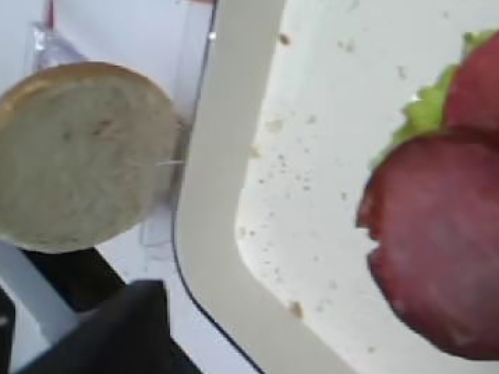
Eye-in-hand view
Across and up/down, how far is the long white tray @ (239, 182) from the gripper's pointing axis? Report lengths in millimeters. It's 45 millimeters left and 41 millimeters down in the gripper's frame.
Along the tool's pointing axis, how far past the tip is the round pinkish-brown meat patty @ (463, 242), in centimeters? Approx. 4.1 centimeters.
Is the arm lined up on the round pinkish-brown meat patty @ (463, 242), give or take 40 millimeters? Yep
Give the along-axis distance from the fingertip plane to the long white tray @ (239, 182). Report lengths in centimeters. 15.1 centimeters forward.
